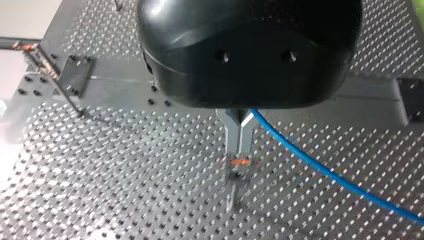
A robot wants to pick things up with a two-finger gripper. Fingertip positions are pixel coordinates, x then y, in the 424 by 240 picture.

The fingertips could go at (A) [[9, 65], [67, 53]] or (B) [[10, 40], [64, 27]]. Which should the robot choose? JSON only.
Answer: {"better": "A", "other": "misses"}

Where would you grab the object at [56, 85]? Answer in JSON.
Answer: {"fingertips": [[31, 74], [46, 51]]}

